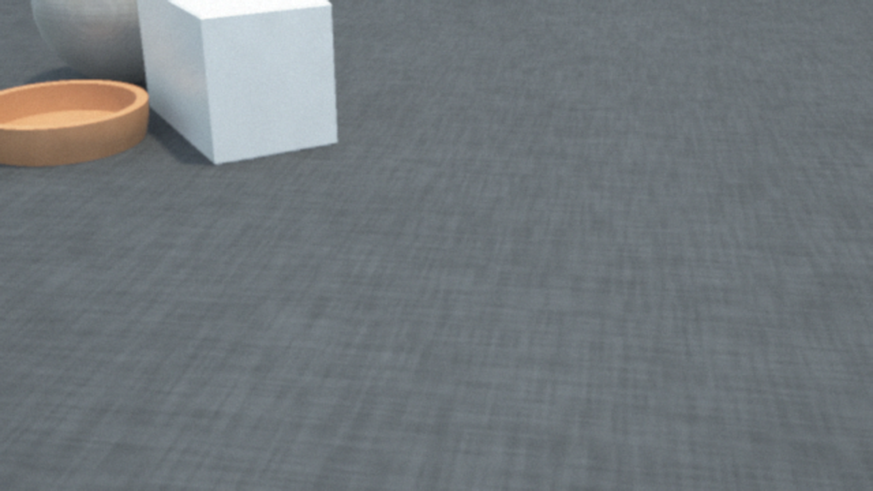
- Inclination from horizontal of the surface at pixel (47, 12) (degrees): 90°
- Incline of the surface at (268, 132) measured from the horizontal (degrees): 90°
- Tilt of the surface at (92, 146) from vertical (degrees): 13°
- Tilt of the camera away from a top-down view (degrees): 66°
